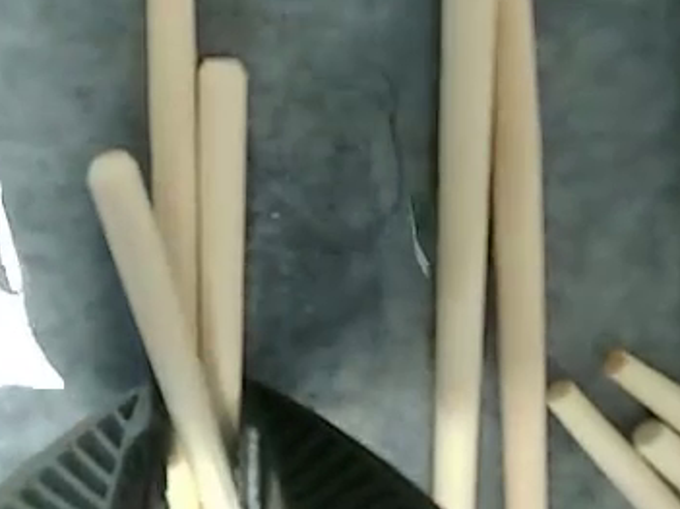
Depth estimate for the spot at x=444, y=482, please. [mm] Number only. 126
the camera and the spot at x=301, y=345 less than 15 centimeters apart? yes
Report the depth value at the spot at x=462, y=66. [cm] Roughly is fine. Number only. 10
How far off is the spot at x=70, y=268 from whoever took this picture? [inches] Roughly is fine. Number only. 4
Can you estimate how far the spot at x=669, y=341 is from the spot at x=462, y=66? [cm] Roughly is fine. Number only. 5
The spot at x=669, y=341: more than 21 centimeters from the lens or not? no
